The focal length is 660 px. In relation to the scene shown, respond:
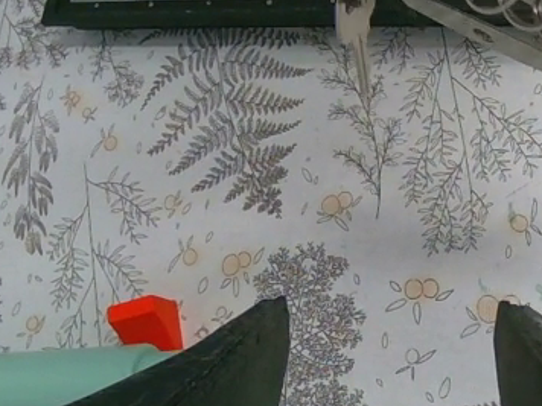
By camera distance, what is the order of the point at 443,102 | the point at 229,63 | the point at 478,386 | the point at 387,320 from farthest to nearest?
the point at 229,63 > the point at 443,102 > the point at 387,320 > the point at 478,386

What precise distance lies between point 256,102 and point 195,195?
0.060 meters

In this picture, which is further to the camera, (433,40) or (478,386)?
(433,40)

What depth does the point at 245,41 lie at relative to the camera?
382 millimetres

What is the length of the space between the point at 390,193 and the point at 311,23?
0.104m

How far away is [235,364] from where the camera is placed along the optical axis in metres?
0.113

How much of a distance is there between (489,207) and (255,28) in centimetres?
16.2

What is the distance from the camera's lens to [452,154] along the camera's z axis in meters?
0.316

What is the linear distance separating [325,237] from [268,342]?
0.630ft

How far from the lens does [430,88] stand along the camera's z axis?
0.331m

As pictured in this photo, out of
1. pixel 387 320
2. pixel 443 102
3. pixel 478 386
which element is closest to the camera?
pixel 478 386

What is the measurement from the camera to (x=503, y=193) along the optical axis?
0.300 m

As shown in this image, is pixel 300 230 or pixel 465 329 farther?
pixel 300 230

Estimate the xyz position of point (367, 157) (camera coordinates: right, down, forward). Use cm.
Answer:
(5.0, -2.3, 33.3)

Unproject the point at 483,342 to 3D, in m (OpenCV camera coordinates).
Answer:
(0.096, 0.064, 0.284)

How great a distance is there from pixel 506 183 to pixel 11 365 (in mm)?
254

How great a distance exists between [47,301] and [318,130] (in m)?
0.175

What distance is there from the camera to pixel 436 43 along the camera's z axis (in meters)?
0.337

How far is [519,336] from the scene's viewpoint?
4.48 inches

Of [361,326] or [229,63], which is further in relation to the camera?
[229,63]

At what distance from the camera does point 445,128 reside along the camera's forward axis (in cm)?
32.1

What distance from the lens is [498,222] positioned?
0.297m

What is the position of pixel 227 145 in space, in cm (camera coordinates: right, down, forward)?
(-2.1, -3.1, 36.6)
